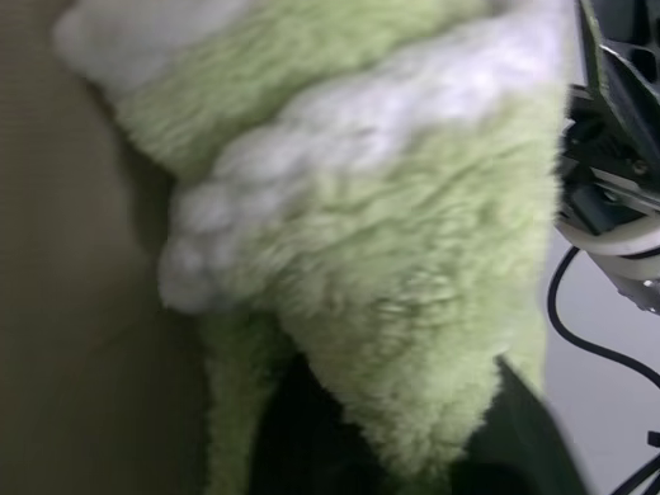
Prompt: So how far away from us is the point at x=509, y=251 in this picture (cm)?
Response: 6.1 cm, roughly.

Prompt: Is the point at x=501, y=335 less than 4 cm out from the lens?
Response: no

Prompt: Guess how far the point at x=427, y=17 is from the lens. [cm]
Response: 6.2 cm, roughly.

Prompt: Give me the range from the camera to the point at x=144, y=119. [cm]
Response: 6.8 cm.

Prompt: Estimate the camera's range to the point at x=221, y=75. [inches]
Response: Looks like 2.5 in.

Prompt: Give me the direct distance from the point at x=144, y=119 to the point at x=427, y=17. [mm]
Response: They're about 39 mm apart.

